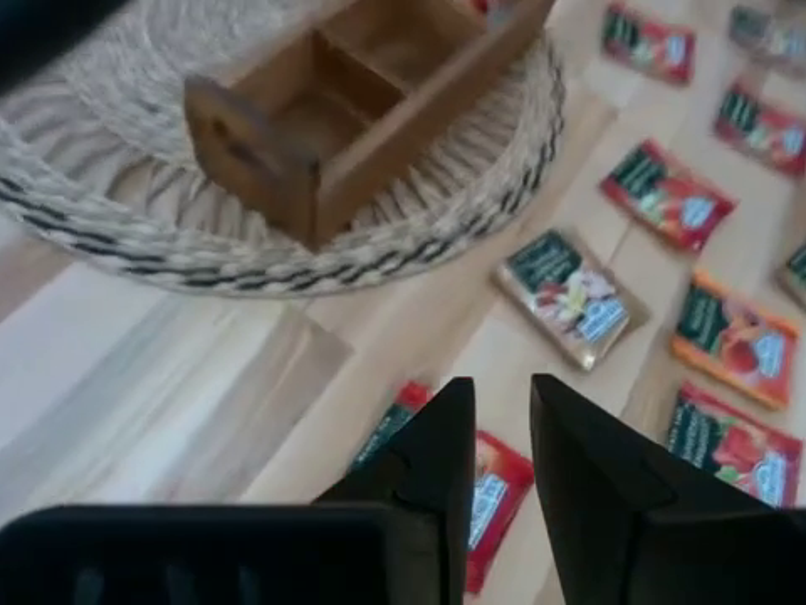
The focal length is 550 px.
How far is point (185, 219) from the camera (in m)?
0.272
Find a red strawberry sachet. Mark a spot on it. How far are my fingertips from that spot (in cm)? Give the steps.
Where the fingertips would meet: pixel (507, 403), depth ≈ 11.0 cm
Red strawberry sachet: pixel (652, 187), depth ≈ 35.7 cm
Forward = object depth − fingertip depth = 35.7 − 11.0 = 24.7 cm
Right of the fingertips ≈ 11.9 cm
Down from the fingertips ≈ -9.8 cm
Distance = √(forward² + right² + down²) = √(24.7² + 11.9² + (-9.8)²) = 29.1 cm
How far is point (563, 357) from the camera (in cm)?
29.1
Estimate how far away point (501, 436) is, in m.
0.265
